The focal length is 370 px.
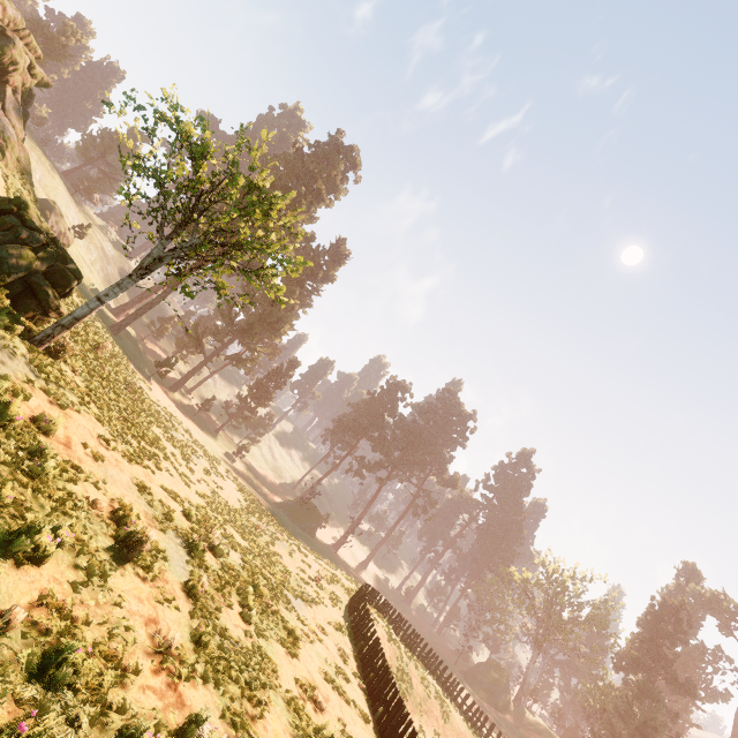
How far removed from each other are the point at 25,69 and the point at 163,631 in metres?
32.5

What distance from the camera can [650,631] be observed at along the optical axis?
49.2m

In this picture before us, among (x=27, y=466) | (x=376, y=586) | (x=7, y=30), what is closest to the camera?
(x=27, y=466)

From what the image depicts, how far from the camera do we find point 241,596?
10.9m

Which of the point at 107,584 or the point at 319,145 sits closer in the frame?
the point at 107,584

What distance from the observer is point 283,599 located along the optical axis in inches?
563

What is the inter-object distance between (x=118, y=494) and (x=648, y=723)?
200ft

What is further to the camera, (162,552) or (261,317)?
(261,317)

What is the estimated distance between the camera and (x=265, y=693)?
7.69 metres

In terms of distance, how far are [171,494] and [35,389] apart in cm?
571

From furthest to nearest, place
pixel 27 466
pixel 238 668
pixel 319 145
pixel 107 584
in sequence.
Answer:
pixel 319 145 > pixel 238 668 > pixel 27 466 > pixel 107 584

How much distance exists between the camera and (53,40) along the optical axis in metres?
52.2

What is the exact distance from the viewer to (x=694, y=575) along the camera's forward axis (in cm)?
7306

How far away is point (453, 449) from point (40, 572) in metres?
74.5

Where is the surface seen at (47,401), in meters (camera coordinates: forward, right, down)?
(9.89, -8.61, 0.88)

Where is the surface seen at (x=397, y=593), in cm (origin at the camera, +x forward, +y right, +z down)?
(7344, 562, 4464)

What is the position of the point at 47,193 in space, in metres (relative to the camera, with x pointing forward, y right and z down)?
(47.38, -41.23, -22.58)

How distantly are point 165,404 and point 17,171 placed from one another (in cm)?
1987

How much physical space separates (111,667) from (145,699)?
0.67 meters

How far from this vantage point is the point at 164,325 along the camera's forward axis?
58625 millimetres

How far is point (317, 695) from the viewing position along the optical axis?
1005 centimetres

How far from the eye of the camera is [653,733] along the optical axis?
132 feet

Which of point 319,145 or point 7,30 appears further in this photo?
point 319,145
